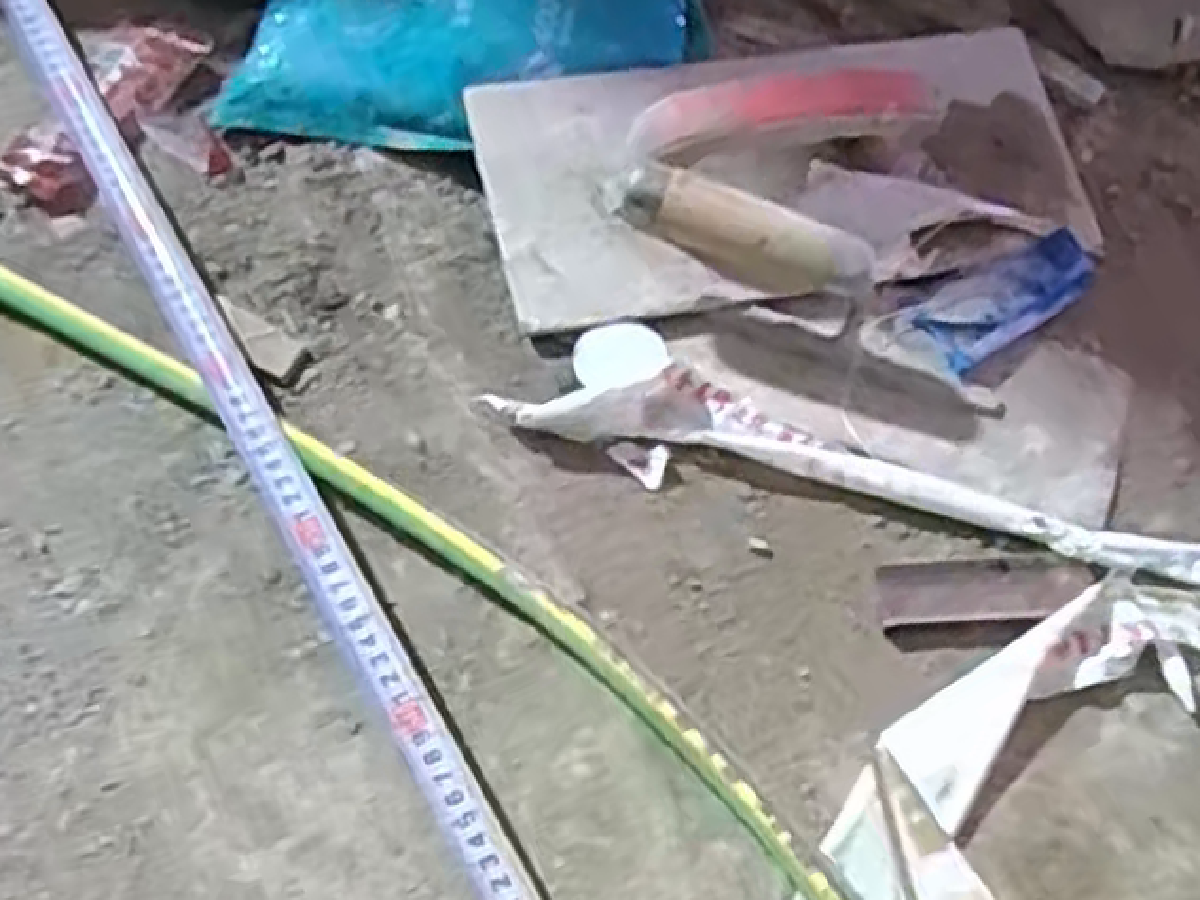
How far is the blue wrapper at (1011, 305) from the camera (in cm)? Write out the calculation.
Opposite edges: (909, 349), (1072, 233)
Actual span ≈ 10.5 cm
Apparent span = √((1072 - 909)² + (349 - 233)²) = 200 px
Focal length ≈ 1230 px
Depth = focal length × actual span / apparent span = 1230 × 10.5 / 200 = 64.6 cm
